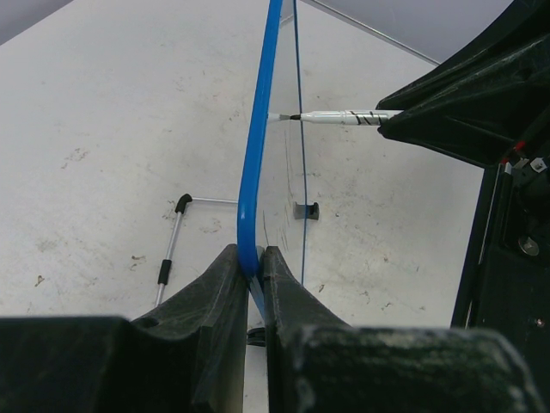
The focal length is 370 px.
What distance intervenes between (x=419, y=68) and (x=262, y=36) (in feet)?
0.952

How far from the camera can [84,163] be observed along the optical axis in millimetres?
445

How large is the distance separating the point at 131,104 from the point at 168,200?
0.161 meters

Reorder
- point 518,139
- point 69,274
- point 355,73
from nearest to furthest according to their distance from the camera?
point 518,139 < point 69,274 < point 355,73

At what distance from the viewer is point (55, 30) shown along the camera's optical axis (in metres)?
0.547

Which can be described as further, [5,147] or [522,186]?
[522,186]

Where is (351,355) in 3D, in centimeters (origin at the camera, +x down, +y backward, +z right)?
(1.3, -3.2, 0.7)

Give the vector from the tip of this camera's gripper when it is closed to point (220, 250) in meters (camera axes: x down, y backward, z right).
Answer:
(0.032, -0.275, -0.054)

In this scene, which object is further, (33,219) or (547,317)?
(547,317)

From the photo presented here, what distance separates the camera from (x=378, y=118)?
0.243 meters

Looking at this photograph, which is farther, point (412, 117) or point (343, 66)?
point (343, 66)

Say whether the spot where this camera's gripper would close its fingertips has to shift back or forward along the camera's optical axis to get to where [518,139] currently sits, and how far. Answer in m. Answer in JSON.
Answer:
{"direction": "forward", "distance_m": 0.084}

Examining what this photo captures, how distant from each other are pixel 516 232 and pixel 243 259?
1.736 feet

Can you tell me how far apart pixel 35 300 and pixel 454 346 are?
0.421 metres

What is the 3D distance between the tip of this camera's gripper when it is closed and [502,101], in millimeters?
176

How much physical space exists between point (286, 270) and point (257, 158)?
0.038m

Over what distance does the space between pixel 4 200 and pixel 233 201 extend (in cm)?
25.6

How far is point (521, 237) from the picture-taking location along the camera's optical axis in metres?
0.516

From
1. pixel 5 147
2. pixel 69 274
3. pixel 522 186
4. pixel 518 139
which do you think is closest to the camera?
pixel 518 139

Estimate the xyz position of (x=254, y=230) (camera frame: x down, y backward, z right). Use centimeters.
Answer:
(0.7, -11.6, -0.6)

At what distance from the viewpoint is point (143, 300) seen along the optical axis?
1.249 feet

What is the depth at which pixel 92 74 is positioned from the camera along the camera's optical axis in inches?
20.42

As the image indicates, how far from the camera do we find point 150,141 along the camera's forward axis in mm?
481

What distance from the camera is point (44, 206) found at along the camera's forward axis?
409mm

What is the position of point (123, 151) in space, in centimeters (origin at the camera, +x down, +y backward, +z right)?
(-7.0, -46.6, -19.2)

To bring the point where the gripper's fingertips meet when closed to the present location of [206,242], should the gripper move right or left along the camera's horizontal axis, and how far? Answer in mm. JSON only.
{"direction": "left", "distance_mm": 70}

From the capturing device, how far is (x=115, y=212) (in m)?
0.423
